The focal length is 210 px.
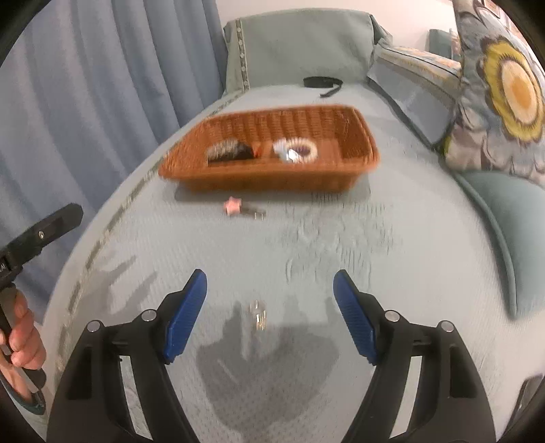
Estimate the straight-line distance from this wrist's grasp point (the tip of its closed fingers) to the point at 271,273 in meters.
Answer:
0.073

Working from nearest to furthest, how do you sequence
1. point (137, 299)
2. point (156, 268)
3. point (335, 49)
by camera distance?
point (137, 299)
point (156, 268)
point (335, 49)

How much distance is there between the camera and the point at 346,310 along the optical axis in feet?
0.294

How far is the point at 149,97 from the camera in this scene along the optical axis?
57.2 cm

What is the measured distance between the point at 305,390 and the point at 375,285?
11.4cm

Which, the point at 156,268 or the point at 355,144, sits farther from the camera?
the point at 355,144

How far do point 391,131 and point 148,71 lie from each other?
2.591 feet

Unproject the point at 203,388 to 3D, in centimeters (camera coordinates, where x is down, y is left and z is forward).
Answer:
(14.5, 5.9, 13.1)

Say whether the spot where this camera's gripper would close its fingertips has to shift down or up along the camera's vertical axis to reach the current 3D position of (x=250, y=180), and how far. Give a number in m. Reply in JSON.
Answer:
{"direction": "up", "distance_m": 0.086}

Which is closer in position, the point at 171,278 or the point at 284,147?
the point at 171,278

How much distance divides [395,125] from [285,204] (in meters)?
0.403

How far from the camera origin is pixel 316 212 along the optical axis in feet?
0.801

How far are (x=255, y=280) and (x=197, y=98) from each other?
89.5 centimetres

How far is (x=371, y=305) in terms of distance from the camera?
77 mm

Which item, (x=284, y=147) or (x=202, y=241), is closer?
(x=202, y=241)

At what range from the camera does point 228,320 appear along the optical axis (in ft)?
0.570

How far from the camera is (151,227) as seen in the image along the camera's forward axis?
0.275m

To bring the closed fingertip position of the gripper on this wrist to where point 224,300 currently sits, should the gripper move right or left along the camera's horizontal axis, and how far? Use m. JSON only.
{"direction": "left", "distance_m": 0.046}

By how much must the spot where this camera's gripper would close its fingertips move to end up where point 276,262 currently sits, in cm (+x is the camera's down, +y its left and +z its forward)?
(0.5, -0.3, 7.9)

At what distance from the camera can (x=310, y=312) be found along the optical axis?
6.63 inches

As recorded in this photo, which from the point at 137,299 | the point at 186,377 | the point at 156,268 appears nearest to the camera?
the point at 186,377

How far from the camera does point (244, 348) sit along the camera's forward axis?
0.155m

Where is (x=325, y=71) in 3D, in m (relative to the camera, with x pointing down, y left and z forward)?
(-0.730, -0.260, 0.808)

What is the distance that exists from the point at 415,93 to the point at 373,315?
612 millimetres

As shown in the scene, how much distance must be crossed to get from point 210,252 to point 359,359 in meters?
0.187

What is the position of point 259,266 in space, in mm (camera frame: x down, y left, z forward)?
(45, 13, 208)

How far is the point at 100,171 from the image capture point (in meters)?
0.438
